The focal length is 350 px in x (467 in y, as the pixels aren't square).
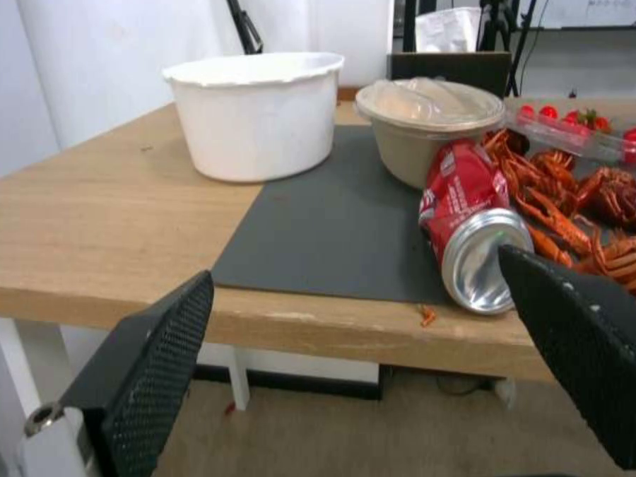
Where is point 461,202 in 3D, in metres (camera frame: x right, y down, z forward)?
(0.108, -0.020, 0.259)

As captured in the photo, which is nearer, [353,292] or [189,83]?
[353,292]

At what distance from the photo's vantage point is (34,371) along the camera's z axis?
34.0cm

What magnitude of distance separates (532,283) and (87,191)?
45.6 cm

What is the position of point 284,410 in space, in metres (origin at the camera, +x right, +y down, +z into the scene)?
(-0.108, 0.419, 1.114)

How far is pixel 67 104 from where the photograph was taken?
937 millimetres

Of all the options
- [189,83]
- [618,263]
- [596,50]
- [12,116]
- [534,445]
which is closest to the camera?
[618,263]

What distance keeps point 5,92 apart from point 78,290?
30.24 inches

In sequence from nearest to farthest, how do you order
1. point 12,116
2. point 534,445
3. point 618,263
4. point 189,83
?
point 618,263 → point 189,83 → point 12,116 → point 534,445

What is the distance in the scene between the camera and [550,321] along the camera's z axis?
0.09 meters

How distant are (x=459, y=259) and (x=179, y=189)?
12.56 inches

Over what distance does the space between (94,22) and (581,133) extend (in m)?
1.03

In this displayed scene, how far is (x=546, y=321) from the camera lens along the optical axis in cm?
9.2

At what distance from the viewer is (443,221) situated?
223mm

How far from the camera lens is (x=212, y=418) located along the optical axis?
110.0 centimetres

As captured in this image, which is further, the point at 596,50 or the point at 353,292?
the point at 596,50

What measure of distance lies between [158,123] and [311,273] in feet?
1.62

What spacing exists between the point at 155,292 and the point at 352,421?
94.8 cm

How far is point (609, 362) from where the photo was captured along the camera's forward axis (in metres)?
0.07

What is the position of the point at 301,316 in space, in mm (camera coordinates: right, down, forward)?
(-11, 40, 232)

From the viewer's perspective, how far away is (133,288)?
0.26m

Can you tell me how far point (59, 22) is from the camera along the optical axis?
86.7 cm

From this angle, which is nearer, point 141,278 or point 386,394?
point 141,278
